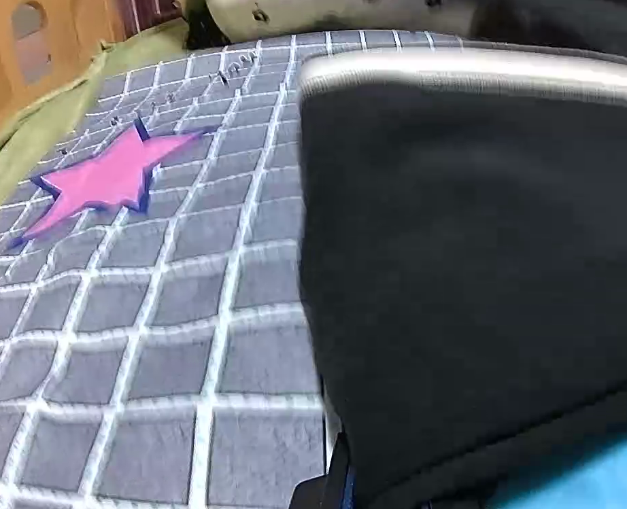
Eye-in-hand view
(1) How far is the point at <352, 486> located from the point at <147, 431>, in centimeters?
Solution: 7.8
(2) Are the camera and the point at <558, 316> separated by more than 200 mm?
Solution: No.
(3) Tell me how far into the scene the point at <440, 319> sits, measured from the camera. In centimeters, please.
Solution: 11.1
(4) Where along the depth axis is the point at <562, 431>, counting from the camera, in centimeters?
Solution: 8.2
